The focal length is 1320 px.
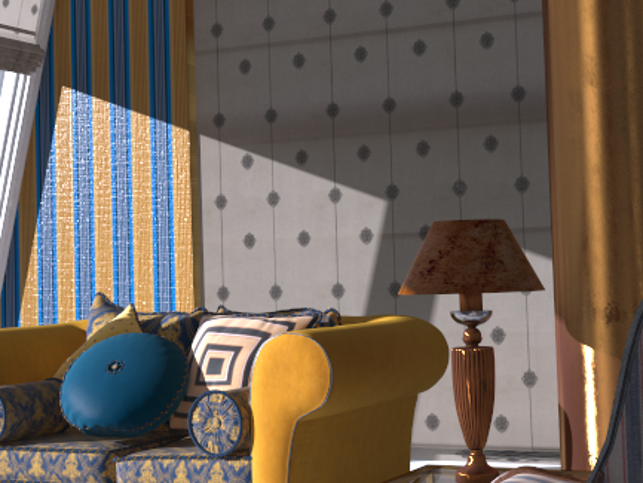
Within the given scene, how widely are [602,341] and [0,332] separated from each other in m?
2.39

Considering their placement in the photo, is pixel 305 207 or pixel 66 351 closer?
pixel 66 351

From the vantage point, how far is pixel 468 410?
13.0ft

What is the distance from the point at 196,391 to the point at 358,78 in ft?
7.64

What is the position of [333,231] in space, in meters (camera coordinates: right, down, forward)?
(0.06, -0.05, 6.57)

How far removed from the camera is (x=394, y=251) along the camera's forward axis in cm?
643

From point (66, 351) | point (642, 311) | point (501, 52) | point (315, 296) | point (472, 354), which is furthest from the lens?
point (315, 296)

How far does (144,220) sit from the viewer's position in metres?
7.03

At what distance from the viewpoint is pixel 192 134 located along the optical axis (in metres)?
6.95

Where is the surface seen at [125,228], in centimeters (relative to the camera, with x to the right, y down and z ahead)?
(-105, -7, 709)

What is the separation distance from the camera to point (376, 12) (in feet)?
21.3

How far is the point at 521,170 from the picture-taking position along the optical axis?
6143mm

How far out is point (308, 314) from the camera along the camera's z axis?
15.9 ft

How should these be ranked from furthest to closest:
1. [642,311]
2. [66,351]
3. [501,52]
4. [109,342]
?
[501,52] → [66,351] → [109,342] → [642,311]

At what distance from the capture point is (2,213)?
7338 millimetres

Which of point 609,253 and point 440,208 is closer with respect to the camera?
point 609,253

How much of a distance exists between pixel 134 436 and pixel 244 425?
57cm

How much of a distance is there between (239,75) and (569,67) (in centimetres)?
289

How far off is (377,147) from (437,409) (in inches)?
51.1

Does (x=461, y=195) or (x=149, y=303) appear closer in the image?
(x=461, y=195)

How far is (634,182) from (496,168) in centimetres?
209

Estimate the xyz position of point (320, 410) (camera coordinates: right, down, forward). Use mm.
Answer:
(-4, 536, 4204)

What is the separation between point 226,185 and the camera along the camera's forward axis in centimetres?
685
